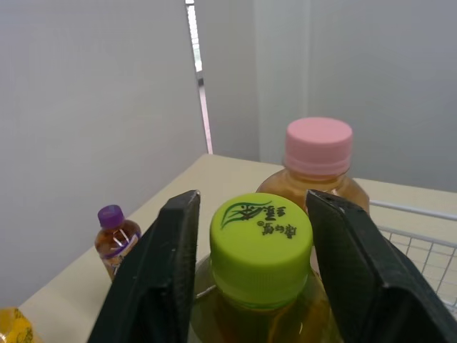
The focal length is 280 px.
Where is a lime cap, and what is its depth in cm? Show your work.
Position in the image: (260, 234)
Edges: (260, 193), (260, 306)
Apparent size = 306 - 193 = 113 px
True size ≈ 3.3 cm
Depth = focal length * true size / apparent size = 280 * 3.3 / 113 = 8.2 cm
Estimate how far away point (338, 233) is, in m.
0.073
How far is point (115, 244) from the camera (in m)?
0.337
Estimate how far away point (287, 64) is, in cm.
87.4
